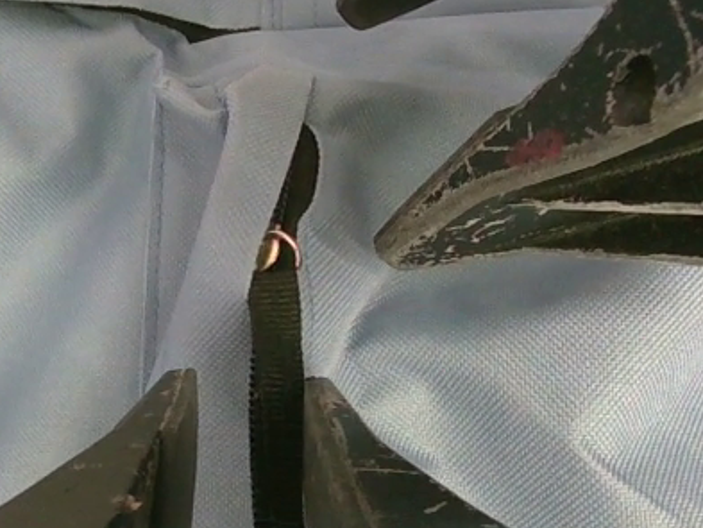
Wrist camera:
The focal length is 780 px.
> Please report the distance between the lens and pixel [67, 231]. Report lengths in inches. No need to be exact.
Looks like 8 inches.
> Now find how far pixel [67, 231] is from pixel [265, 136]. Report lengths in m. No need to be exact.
They're about 0.07 metres apart.
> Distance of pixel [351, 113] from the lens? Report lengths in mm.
Its depth is about 195 millimetres.
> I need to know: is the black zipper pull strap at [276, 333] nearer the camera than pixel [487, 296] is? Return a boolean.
True
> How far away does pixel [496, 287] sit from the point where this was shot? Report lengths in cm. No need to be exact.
It's 20 centimetres away.
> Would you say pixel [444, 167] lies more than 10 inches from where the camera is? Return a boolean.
False
